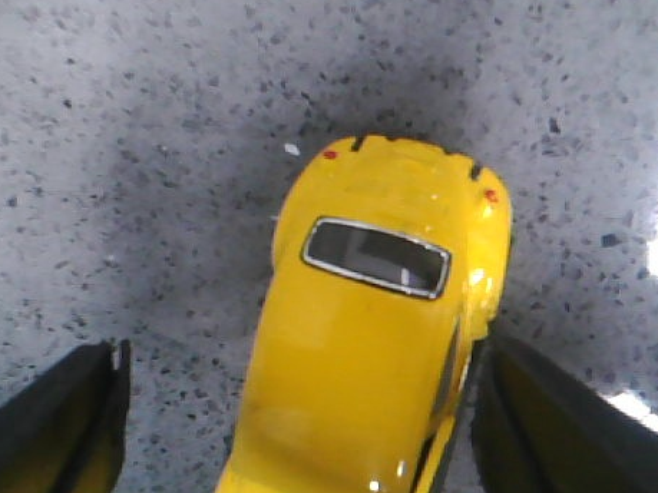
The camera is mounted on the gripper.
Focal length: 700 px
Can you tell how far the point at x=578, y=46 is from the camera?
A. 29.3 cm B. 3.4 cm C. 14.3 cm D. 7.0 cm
C
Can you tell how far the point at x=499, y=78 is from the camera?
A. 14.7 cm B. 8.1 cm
A
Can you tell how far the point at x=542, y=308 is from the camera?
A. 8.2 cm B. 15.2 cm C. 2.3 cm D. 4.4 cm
B
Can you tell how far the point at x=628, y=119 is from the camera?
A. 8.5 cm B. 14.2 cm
B
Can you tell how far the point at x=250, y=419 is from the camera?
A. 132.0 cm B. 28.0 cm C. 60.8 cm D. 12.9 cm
D
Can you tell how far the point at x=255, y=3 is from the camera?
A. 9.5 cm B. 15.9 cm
B
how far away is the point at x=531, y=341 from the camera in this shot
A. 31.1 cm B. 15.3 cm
B
